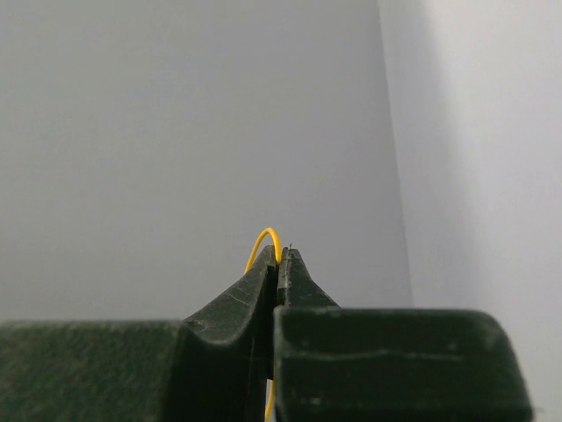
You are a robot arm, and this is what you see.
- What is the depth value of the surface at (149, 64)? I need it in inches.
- roughly 26.8 in
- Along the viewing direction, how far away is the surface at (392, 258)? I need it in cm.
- roughly 80.9 cm
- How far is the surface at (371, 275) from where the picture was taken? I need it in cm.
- roughly 81.7 cm
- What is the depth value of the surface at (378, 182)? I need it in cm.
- roughly 76.7 cm
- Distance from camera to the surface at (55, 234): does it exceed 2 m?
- no
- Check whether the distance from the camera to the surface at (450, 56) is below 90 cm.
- yes
